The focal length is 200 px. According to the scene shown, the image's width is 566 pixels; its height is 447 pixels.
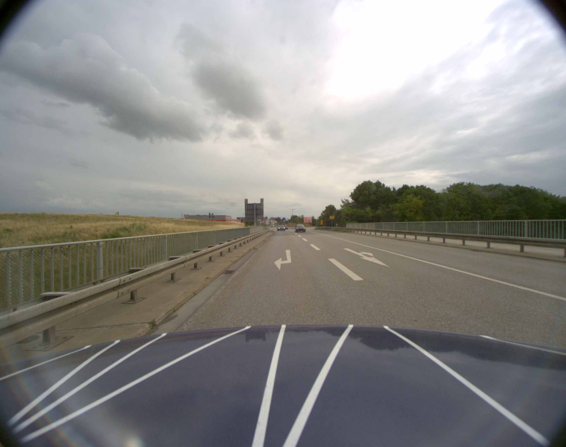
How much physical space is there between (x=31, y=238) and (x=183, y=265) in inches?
1852

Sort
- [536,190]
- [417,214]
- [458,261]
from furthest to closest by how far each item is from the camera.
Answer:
[536,190]
[417,214]
[458,261]

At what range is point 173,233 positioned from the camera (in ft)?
114

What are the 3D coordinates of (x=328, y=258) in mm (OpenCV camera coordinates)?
(1959, 1442, 8764)

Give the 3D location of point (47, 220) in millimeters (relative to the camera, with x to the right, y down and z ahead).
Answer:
(-52366, -1254, 43970)

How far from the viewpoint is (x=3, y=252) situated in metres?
26.8

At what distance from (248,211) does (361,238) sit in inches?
1011

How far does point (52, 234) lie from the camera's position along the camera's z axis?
1327 inches

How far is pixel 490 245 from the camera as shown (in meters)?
9.76

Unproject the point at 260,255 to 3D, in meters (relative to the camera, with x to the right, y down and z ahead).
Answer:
(-1.25, 1.56, 10.56)

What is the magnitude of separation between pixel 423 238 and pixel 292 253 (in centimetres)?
1173

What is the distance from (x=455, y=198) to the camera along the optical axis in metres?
40.0

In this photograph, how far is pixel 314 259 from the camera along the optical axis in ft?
28.3

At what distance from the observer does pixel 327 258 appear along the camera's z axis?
878cm

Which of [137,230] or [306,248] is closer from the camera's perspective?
[306,248]

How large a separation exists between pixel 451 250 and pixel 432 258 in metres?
3.04

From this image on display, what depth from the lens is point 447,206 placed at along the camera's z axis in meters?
36.0

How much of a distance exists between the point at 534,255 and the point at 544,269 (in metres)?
2.69

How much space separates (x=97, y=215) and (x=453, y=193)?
86.3 metres

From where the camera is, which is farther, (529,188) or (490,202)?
(529,188)

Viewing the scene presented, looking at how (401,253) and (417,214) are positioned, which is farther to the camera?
(417,214)

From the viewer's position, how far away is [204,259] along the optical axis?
250 inches

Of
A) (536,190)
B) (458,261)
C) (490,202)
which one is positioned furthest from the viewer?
(536,190)
